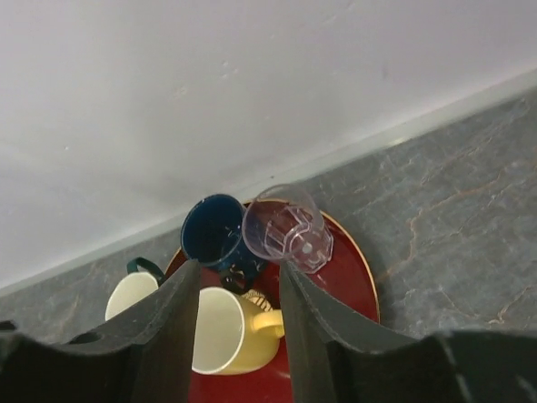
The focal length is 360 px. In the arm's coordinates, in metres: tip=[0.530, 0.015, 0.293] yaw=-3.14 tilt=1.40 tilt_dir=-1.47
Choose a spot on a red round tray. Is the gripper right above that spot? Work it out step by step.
Red round tray: pixel (355, 273)
Where the gripper would land: (376, 353)
Offset right in the image ≈ -0.007 m
Offset up in the image ≈ 0.085 m
Image right, in the arm's axes = (cos(yaw), sin(yaw)) = (cos(-3.14), sin(-3.14)) = (-1.000, -0.002)
Image up, in the arm's axes = (-sin(yaw), cos(yaw)) = (0.002, -1.000)
Move = offset right * image right + offset up * image up = -0.007 * (-1.000, -0.002) + 0.085 * (0.002, -1.000) = (0.007, -0.085) m
Target = tip + move = (0.530, 0.015) + (0.007, -0.085) = (0.537, -0.070) m
Length of the move = sqrt(0.007^2 + (-0.085)^2) = 0.085 m
Lined up (within 0.02 m)? 0.085 >= 0.02, so no
